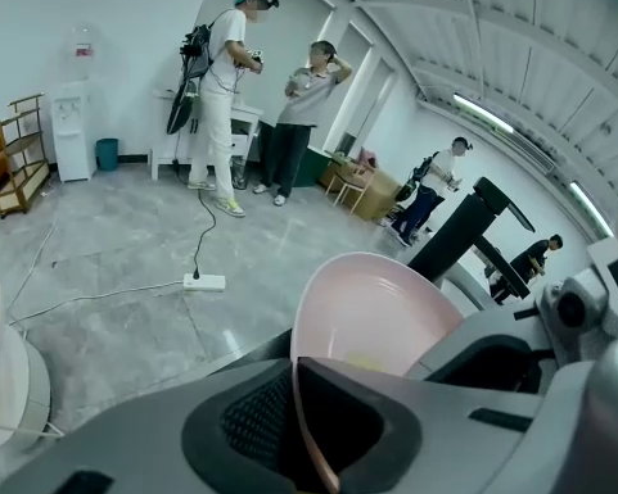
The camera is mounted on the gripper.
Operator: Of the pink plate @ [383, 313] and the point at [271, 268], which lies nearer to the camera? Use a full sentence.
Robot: Of the pink plate @ [383, 313] and the point at [271, 268], the lower depth value goes to the pink plate @ [383, 313].
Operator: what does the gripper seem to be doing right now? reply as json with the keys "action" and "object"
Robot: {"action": "holding", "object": "pink dish"}
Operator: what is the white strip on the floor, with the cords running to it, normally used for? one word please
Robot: power
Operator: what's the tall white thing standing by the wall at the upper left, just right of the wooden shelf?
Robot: it's a water dispenser with a clear bottle on top.
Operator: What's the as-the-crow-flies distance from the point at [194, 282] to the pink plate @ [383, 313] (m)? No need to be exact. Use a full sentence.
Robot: distance from the point at [194, 282] to the pink plate @ [383, 313] is roughly 1.0 meters
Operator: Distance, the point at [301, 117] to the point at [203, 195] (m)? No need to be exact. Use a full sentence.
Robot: The point at [301, 117] and the point at [203, 195] are 1.1 meters apart.
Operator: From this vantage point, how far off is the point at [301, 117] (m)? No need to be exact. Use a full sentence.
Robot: The depth at the point at [301, 117] is 1.6 meters.
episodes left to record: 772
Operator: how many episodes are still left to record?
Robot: 772 episodes
